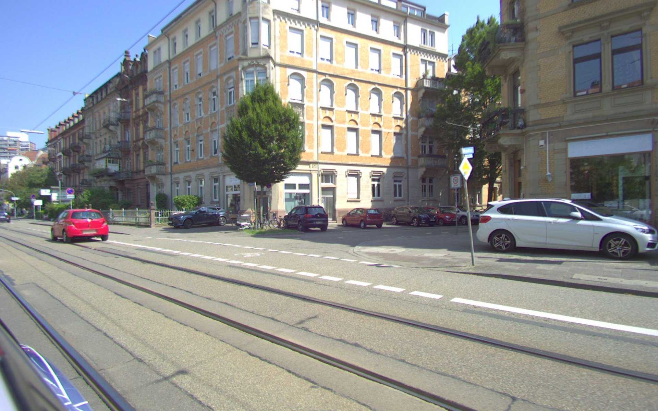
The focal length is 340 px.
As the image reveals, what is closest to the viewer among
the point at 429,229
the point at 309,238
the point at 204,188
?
the point at 309,238

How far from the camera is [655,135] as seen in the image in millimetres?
11755

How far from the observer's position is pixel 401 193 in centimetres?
3345

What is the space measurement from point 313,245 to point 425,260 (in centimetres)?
576

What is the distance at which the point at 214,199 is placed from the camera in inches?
1232

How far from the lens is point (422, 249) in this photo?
38.2 feet

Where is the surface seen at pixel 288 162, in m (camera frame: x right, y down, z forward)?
(-2.16, -2.48, 20.73)

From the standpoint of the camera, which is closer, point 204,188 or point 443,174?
point 204,188

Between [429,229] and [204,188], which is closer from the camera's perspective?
[429,229]

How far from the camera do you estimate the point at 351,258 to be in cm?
1027

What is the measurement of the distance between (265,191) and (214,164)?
9220 millimetres

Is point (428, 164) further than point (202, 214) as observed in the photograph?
Yes

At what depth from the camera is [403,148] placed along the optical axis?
33.3 meters

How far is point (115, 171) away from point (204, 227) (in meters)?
27.5

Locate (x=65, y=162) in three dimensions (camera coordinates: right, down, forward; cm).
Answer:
(-4968, -778, 6577)

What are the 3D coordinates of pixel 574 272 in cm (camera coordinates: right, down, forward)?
(522, 138, 713)

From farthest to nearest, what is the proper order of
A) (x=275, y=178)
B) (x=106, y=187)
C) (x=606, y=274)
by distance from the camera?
(x=106, y=187), (x=275, y=178), (x=606, y=274)

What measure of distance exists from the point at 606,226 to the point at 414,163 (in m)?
25.5

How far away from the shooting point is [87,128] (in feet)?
184

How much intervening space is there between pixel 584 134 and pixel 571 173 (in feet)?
4.81

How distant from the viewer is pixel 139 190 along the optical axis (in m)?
41.8

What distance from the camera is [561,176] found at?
533 inches

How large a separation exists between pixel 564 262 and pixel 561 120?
25.2 feet
